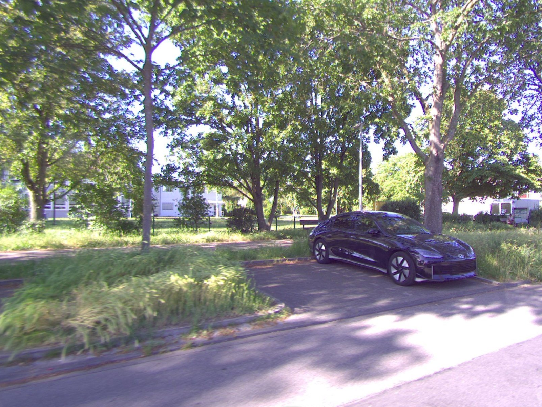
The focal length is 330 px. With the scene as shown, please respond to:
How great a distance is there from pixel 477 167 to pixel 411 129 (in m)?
16.7

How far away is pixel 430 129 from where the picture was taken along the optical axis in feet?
33.4

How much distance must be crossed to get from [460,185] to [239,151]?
21926 millimetres

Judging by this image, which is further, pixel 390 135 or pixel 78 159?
pixel 390 135

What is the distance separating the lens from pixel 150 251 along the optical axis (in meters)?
6.38

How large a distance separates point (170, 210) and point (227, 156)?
52.1 m

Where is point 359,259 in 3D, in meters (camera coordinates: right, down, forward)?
(2.21, 1.35, 8.14)

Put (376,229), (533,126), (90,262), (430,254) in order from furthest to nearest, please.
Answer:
(533,126), (376,229), (430,254), (90,262)

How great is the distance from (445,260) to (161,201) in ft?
203

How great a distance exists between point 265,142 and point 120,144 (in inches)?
224

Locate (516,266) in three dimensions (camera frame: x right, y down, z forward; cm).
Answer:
(587, 145, 757)

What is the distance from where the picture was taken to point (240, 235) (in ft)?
48.8

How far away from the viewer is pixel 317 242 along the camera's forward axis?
9.62 meters

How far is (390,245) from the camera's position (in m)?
7.09

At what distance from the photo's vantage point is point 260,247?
10.3 meters

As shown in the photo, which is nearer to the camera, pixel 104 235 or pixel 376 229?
pixel 376 229

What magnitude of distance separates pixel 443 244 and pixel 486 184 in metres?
23.6

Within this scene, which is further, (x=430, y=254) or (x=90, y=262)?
(x=430, y=254)

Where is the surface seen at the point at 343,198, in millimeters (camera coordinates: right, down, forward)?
(8396, -520, 38108)

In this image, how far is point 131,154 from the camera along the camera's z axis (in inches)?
631

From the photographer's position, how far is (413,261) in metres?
6.54

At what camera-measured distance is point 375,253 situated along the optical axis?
24.2ft

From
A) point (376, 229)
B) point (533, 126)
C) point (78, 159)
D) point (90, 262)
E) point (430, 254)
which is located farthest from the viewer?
point (533, 126)
